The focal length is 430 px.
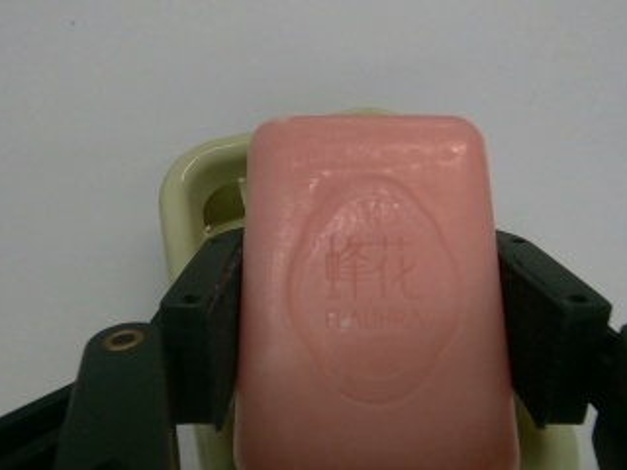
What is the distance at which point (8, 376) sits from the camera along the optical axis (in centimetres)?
13.3

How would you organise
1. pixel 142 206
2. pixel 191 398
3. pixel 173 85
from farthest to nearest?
1. pixel 173 85
2. pixel 142 206
3. pixel 191 398

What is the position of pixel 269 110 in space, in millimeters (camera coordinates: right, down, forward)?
(-18, -52, 178)

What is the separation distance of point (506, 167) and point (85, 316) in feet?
0.536

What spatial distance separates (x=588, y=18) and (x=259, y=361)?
23.0 centimetres

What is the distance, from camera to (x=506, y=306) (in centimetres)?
8.2

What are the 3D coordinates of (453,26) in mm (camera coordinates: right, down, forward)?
(67, -99, 201)

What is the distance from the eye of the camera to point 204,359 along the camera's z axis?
7.0 cm

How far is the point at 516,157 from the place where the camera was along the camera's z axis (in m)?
0.169

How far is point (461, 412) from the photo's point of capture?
7.4 cm

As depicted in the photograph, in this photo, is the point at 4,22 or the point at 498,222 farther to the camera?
the point at 4,22

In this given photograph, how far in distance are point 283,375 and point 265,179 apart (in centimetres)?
3.8

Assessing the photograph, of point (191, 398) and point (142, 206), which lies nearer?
point (191, 398)

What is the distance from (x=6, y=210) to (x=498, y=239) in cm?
16.8

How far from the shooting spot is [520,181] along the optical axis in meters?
0.164

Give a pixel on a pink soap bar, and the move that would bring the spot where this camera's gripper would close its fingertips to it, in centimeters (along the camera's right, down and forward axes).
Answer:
(373, 294), offset (0.0, 0.3, -3.5)

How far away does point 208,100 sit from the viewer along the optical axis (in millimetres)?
181

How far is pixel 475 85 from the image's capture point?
18.5cm

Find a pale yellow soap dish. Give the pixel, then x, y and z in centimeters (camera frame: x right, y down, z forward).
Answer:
[196,185], at (-3.5, -1.5, 12.7)
